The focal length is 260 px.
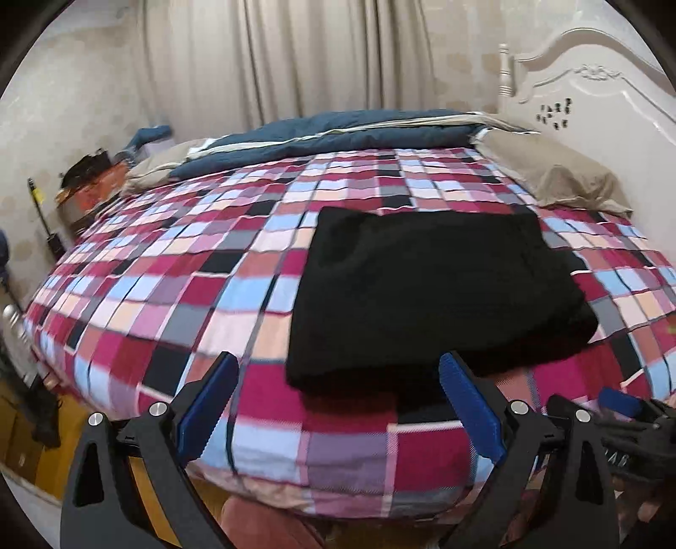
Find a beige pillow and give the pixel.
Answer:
(558, 173)

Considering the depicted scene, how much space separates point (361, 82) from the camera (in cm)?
120.8

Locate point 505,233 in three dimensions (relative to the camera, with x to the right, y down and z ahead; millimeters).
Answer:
(193, -57, 251)

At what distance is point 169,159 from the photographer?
92.1 centimetres

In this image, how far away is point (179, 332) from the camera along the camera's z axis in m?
0.26

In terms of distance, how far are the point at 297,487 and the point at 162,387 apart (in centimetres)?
16.7

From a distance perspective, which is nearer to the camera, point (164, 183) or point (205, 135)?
point (164, 183)

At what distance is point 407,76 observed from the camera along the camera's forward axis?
115.4 cm

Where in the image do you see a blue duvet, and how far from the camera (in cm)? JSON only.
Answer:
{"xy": [330, 140], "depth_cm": 80.4}

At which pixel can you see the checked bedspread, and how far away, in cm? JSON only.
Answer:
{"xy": [190, 270], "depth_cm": 34.9}

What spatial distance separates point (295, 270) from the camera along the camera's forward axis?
0.33 meters

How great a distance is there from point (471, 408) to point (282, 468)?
0.17 meters

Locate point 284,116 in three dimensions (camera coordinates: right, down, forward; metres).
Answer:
(-0.347, -1.061, 1.388)

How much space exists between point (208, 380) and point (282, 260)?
0.896ft

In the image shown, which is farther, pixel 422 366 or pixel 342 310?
pixel 342 310

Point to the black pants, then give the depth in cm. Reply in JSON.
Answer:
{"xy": [435, 292], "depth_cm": 20.4}

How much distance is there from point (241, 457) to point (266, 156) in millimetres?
893

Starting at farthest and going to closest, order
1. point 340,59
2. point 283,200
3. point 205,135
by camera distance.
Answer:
point 205,135
point 340,59
point 283,200

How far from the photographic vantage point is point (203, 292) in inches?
12.05

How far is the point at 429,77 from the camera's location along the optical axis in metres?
1.14

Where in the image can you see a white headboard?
[592,85]

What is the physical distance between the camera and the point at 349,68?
115.7 cm
